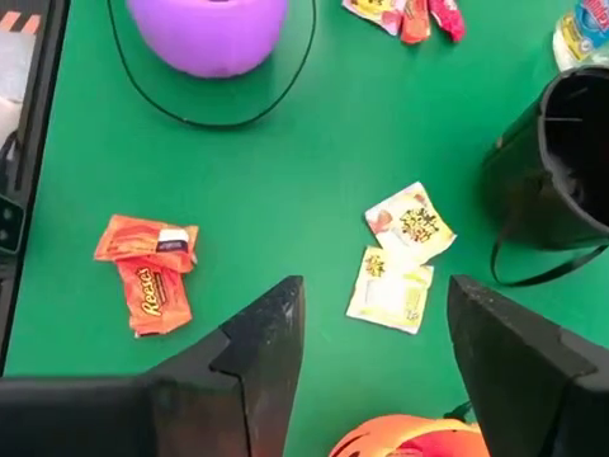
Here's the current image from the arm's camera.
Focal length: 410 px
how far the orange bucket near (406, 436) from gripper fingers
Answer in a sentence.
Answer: The gap between the jaw tips and the orange bucket near (406, 436) is about 0.20 m.
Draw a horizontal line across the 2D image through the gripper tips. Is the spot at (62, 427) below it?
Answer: Yes.
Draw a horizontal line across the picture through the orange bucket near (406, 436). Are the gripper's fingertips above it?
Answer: Yes.
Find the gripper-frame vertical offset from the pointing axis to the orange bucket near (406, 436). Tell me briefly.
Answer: Go 0.17 m down.
